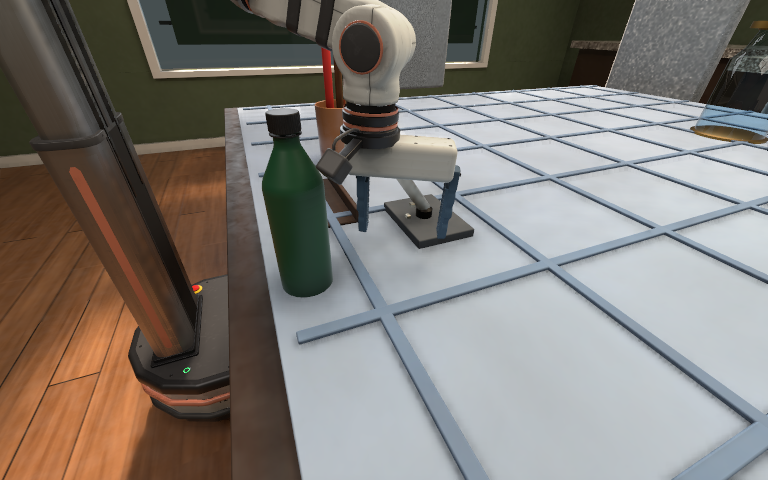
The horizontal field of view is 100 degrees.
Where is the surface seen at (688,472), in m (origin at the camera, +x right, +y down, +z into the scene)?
(0.227, 0.174, 0.243)

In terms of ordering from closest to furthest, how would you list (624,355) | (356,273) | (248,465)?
(248,465)
(624,355)
(356,273)

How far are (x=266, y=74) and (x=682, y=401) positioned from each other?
3.69m

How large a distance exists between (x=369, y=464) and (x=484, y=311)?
208mm

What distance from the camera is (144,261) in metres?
0.78

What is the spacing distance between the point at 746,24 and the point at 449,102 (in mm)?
3459

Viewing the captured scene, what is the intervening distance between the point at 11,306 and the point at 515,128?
2230mm

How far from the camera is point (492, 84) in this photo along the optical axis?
4.25 m

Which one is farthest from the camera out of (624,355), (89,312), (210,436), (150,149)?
(150,149)

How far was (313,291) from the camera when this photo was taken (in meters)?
0.40

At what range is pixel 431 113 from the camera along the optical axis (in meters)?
1.27

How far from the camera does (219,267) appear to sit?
1.70 meters

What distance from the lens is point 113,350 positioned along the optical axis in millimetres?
1259

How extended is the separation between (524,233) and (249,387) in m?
0.45

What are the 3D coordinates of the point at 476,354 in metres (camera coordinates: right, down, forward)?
(0.095, 0.118, 0.336)

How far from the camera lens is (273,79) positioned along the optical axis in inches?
128.99

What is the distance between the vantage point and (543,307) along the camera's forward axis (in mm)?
394

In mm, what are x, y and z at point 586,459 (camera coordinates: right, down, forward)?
(159, 172, 255)

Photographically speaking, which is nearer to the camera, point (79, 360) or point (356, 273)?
point (356, 273)

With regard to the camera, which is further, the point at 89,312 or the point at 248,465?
the point at 89,312

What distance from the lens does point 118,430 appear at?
1.01 m

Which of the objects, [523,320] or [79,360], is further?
[79,360]

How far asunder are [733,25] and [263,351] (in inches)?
93.74
